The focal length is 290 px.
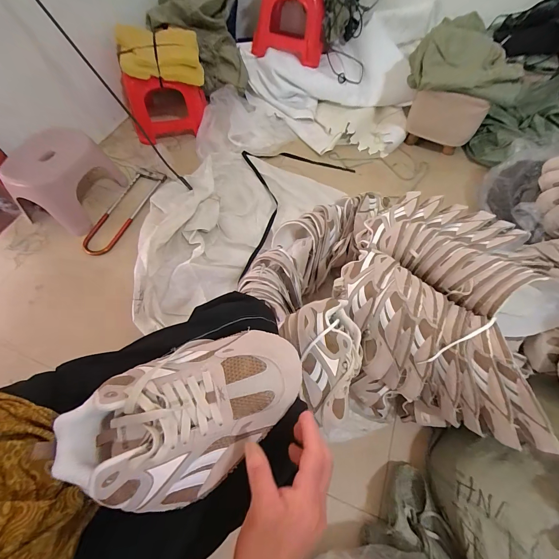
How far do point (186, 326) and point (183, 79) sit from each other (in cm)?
105.9

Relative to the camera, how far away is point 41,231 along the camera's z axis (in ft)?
3.242

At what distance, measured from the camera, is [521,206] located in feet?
2.816

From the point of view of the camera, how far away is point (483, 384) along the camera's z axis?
0.514 m

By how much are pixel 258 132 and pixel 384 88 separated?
621mm

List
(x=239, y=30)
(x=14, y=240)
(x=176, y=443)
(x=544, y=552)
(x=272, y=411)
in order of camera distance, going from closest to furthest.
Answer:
(x=176, y=443) < (x=272, y=411) < (x=544, y=552) < (x=14, y=240) < (x=239, y=30)

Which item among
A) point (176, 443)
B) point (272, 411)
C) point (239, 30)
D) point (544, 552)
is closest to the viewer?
point (176, 443)

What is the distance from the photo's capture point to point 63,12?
0.955 meters

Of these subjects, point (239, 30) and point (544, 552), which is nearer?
point (544, 552)

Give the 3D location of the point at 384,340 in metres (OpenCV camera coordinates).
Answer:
(0.210, 0.122, 0.570)

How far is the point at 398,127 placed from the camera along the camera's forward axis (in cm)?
130.4

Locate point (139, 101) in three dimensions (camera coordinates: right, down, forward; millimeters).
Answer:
(-544, -690, 1107)

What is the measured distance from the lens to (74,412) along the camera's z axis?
305 millimetres

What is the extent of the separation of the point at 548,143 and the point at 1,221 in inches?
77.30

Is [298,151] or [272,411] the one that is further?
[298,151]

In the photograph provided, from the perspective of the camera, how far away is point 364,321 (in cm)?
58.3

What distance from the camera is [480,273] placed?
23.24 inches

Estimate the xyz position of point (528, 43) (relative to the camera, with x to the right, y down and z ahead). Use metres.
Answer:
(1.017, -0.965, 1.168)

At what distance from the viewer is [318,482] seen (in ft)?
0.764

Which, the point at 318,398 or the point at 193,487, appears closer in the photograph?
the point at 193,487

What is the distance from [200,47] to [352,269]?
1243 millimetres

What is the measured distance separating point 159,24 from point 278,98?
0.585m
